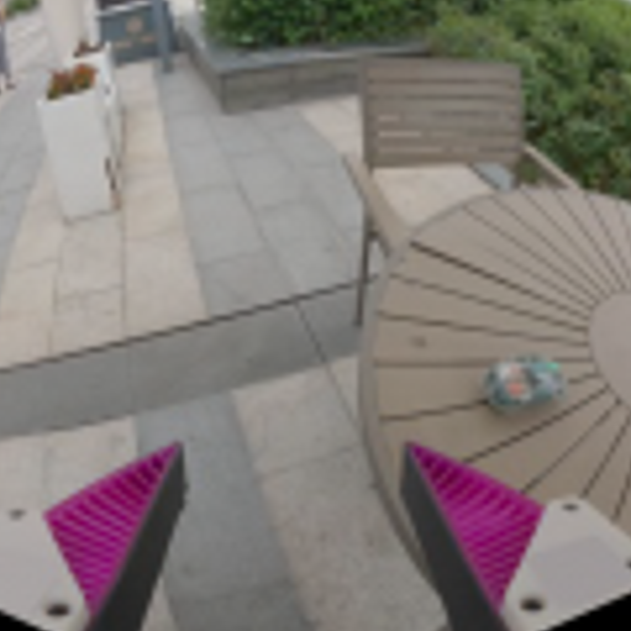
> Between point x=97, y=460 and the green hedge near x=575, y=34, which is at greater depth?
The green hedge near x=575, y=34
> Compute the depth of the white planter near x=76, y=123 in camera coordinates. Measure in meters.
1.800 m
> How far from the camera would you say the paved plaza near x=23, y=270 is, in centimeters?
179.4 cm
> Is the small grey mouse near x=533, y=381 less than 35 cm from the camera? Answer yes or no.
No
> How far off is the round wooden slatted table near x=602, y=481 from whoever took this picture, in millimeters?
375 mm
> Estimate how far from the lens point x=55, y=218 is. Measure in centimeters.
208.4 cm
